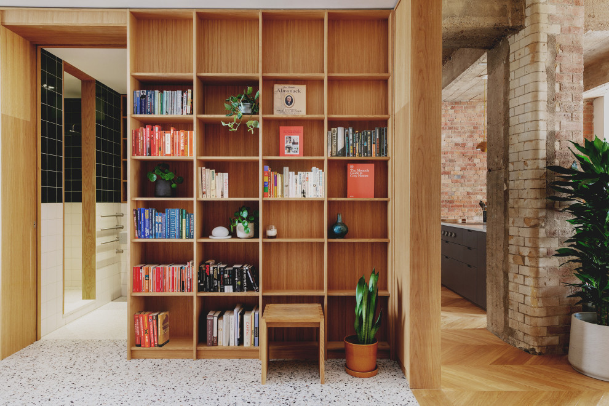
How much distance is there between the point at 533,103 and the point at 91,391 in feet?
13.1

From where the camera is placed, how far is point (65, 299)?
467 centimetres

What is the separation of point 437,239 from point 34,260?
350 centimetres

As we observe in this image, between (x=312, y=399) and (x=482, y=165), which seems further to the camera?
(x=482, y=165)

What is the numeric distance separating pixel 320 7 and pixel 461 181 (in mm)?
4536

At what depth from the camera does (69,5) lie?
10.3 ft

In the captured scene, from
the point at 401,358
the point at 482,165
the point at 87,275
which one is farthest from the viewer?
the point at 482,165

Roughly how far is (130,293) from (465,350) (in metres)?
2.90

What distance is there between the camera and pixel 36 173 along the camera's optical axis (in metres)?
3.58

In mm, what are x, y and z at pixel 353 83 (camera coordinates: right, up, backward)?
(431, 1053, -3438)

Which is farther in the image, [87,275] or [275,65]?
[87,275]

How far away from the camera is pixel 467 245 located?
4938mm

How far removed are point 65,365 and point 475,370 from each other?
3204 millimetres

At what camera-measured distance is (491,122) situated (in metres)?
3.80

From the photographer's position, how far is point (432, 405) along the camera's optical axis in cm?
248

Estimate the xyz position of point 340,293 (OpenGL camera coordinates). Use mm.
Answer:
(297, -749, -3223)

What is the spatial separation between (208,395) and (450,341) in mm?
2268

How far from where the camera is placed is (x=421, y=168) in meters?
2.71

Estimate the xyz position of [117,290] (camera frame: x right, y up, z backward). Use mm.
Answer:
(-2524, -1173, -5262)

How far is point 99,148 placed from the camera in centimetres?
482

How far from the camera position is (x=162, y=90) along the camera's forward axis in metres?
3.46

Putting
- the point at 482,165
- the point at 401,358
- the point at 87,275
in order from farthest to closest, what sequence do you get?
the point at 482,165 → the point at 87,275 → the point at 401,358

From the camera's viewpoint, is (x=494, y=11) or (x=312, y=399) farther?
(x=494, y=11)
